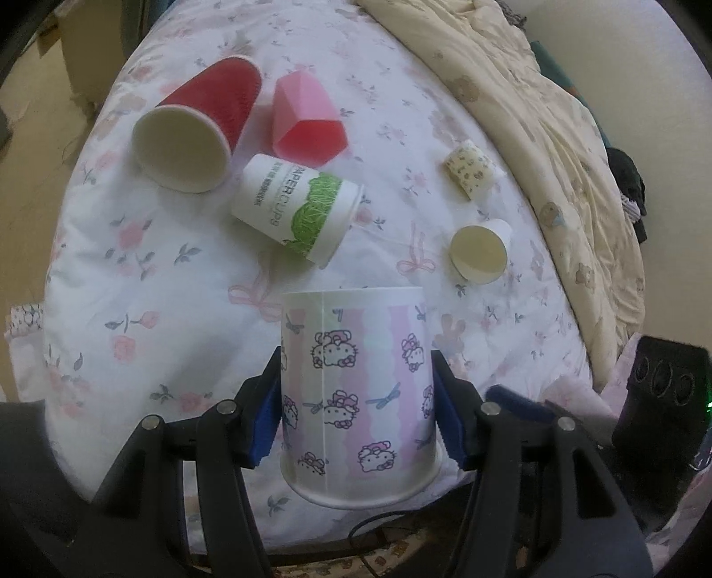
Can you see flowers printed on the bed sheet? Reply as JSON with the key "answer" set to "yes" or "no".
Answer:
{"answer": "yes"}
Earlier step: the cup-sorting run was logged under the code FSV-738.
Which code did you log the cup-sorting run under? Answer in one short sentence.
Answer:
The run was logged under FSV-738.
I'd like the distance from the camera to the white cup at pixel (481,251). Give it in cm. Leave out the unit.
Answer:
28.4
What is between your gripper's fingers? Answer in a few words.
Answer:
A pink-striped cup with cartoon cats
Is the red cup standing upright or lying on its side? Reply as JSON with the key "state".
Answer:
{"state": "lying on its side"}
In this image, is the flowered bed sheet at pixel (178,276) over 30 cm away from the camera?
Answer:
no
